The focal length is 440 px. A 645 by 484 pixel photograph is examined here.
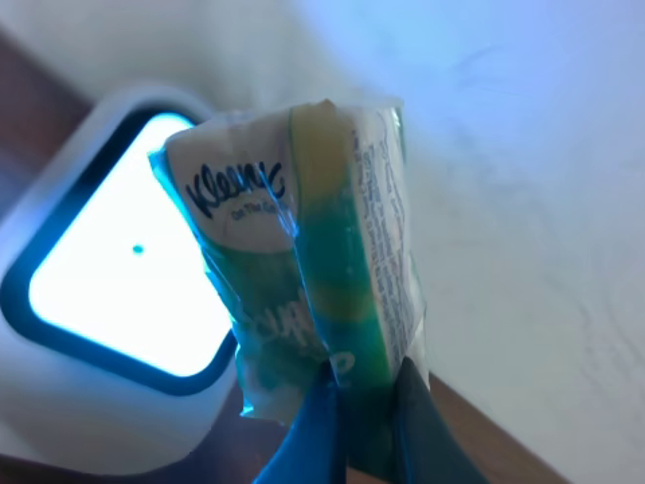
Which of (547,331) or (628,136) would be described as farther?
(547,331)

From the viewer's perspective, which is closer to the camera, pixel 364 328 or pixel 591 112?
pixel 364 328

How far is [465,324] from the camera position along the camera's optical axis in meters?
0.313

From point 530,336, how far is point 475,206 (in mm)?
143

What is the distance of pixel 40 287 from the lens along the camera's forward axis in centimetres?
12.9

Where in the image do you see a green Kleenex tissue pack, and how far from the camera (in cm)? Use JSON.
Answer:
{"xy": [308, 242], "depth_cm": 7.2}

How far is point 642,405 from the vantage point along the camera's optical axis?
0.356 meters

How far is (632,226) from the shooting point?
0.694 ft

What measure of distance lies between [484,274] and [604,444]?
0.332m

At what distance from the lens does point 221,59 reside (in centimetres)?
19.0

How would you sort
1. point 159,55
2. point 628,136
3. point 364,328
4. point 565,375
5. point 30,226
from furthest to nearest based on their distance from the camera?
point 565,375 > point 159,55 > point 628,136 > point 30,226 > point 364,328

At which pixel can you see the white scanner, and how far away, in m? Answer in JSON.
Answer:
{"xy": [12, 390], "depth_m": 0.125}

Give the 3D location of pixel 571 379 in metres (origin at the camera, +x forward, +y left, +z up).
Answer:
(0.346, -0.208, -0.115)

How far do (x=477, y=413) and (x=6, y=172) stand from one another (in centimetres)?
42.2

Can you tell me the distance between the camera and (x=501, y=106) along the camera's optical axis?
176mm

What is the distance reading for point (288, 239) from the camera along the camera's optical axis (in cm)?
7.9

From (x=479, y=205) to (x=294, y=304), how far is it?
6.45 inches

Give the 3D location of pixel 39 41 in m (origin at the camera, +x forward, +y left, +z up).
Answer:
(0.207, 0.128, 0.091)

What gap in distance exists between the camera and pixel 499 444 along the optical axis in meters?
0.439
